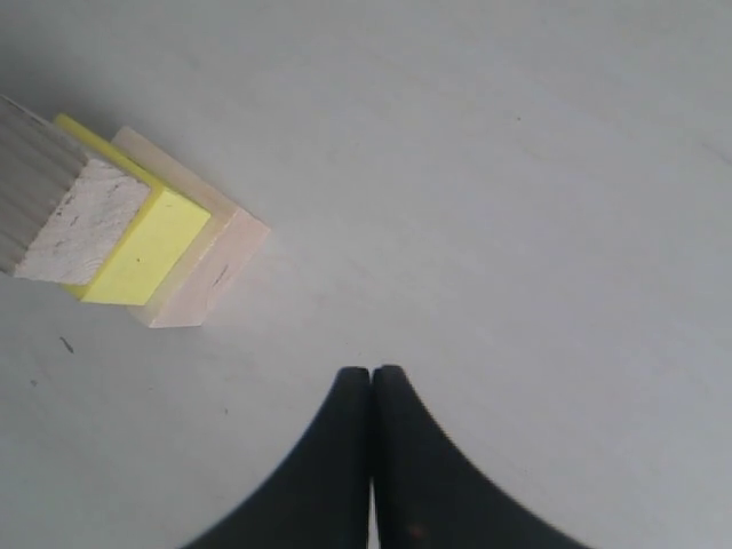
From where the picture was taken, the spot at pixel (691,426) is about 35 cm away.
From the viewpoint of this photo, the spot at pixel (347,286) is 37 cm away.
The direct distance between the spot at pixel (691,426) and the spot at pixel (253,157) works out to 33 cm.
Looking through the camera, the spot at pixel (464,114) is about 38 cm away.
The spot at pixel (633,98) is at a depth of 38 cm.
